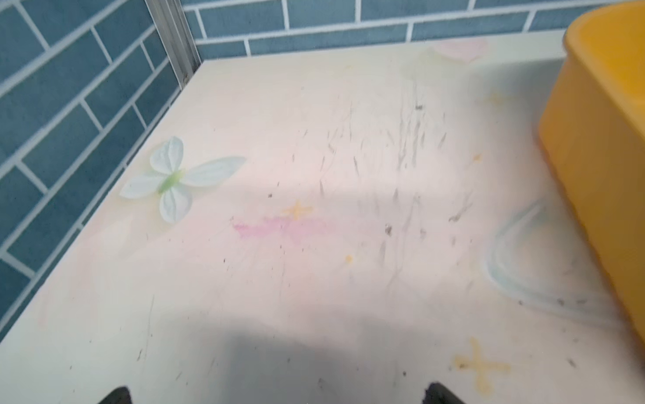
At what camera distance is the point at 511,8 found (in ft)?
1.253

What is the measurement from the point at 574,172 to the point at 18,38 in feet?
1.372

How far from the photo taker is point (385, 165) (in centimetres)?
24.7

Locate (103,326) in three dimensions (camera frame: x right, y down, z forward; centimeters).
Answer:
(-14.4, 7.6, 16.9)

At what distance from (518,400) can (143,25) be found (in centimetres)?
49.3

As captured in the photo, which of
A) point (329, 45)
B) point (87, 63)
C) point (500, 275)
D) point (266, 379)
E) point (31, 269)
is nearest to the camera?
point (266, 379)

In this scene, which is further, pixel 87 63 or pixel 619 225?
pixel 87 63

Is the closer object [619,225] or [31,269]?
[619,225]

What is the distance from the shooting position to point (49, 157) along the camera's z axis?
0.260 m

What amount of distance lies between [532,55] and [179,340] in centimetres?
38.6

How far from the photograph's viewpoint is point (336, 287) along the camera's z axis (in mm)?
181

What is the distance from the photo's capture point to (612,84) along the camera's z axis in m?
0.175

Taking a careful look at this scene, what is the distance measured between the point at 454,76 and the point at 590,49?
0.424 feet

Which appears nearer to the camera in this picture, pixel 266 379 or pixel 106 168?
pixel 266 379

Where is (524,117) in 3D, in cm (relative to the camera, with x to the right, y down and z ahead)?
(15.6, -6.1, 27.1)

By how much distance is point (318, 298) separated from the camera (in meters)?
0.176

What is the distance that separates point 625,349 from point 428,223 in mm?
101

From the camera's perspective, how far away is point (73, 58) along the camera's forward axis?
27.1 centimetres

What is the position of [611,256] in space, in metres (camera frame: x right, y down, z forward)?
(0.142, 0.026, 0.172)

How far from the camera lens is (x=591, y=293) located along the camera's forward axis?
0.574ft

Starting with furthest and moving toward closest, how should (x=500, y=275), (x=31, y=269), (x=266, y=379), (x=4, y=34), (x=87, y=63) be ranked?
(x=87, y=63), (x=31, y=269), (x=4, y=34), (x=500, y=275), (x=266, y=379)

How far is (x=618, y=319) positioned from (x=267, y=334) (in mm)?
176

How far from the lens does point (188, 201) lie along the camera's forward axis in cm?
23.7
